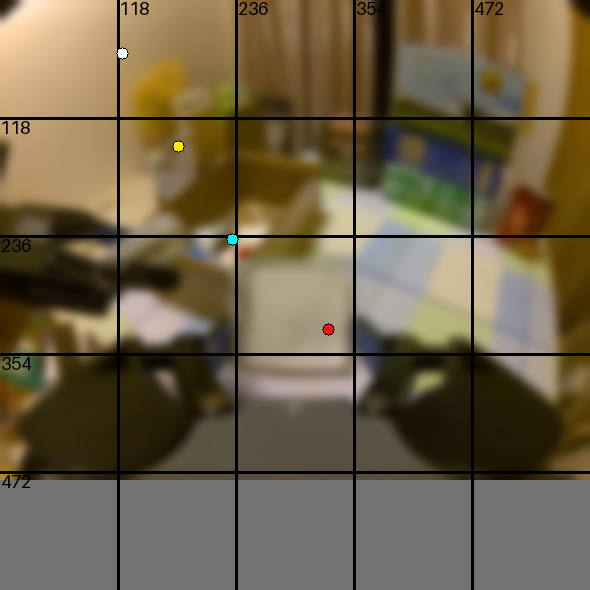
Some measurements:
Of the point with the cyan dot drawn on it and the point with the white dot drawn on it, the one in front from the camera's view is the point with the cyan dot drawn on it.
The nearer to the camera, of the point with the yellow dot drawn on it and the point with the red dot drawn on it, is the point with the red dot drawn on it.
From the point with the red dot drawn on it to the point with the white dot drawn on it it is 184.4 centimetres.
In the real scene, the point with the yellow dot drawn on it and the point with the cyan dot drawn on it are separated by 87.0 centimetres, point to point.
